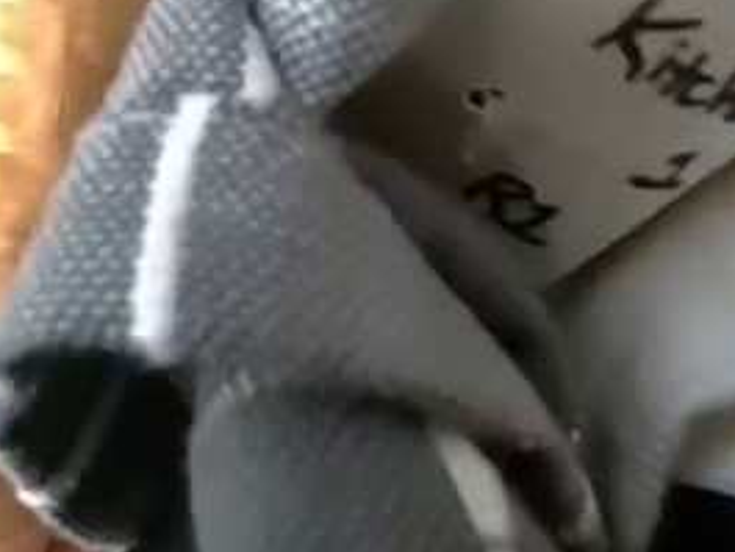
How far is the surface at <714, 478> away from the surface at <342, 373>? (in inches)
1.4 in.
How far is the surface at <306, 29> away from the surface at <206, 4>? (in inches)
0.4 in.
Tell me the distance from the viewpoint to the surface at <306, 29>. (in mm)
76 mm.
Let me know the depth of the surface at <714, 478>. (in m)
0.077 m.
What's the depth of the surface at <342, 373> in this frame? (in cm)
6.3 cm.
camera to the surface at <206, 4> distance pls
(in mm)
78 mm.
